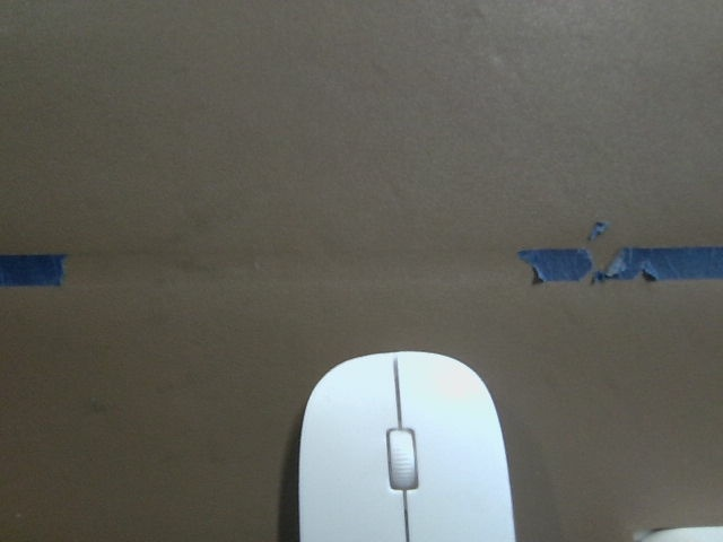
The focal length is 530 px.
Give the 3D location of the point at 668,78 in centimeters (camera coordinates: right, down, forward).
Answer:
(9.5, -6.1, 16.3)

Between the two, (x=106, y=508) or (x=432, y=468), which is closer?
(x=432, y=468)

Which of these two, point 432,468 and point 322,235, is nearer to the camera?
point 432,468

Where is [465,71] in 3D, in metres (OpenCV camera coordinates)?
(0.033, -0.063, 0.164)

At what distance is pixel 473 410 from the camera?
14.8cm

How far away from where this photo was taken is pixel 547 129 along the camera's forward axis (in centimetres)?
16.3

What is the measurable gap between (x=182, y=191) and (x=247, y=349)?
2.12 inches

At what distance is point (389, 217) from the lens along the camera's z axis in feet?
0.538

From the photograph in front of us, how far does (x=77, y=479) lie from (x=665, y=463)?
0.598 ft

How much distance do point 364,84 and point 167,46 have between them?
6.4 cm

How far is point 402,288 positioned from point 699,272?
0.091 metres

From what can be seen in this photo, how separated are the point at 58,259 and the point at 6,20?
79 millimetres

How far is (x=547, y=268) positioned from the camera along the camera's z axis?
162mm

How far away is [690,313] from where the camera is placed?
161 millimetres

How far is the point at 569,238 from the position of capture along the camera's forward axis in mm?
162

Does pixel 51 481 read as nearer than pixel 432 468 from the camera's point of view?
No

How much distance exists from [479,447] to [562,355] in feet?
0.133

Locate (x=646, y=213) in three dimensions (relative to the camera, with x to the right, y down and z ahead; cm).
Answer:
(8.8, -1.9, 16.2)

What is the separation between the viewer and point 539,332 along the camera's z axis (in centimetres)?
16.2

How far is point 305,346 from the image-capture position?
0.536 ft

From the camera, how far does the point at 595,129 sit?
0.535 ft
